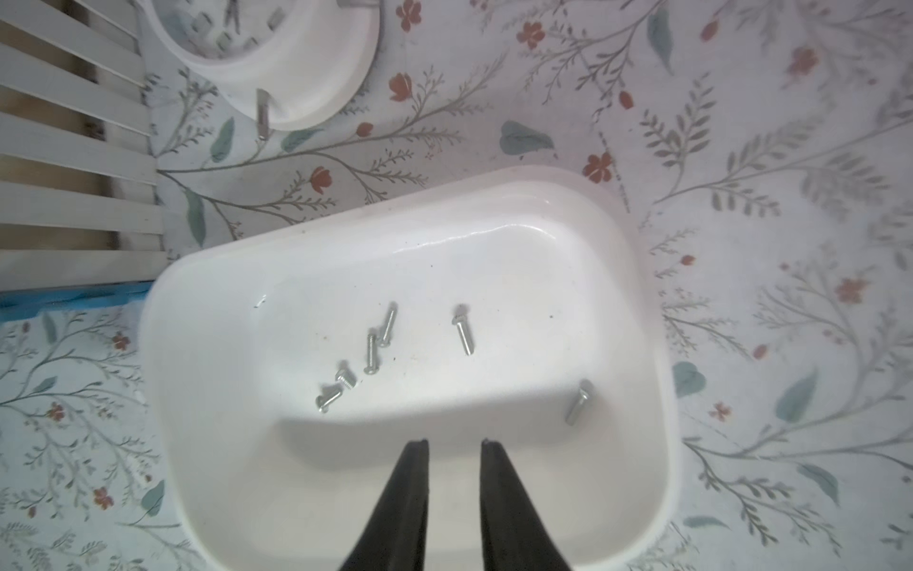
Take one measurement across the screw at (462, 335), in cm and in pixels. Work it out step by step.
Physical size ≈ 2.4 cm
Opposite edges: (457, 315), (468, 354)
Apparent size = √((468 − 457)² + (354 − 315)²) = 41 px
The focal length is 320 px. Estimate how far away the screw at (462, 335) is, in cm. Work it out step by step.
Distance from the camera = focal length × physical size / apparent size = 320 × 2.4 / 41 = 18.7 cm
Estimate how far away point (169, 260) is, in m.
0.235
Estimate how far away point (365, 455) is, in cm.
22.1
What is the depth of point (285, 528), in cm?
19.3
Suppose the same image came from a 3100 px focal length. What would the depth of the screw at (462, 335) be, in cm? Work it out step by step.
Distance from the camera = focal length × physical size / apparent size = 3100 × 2.4 / 41 = 181.5 cm
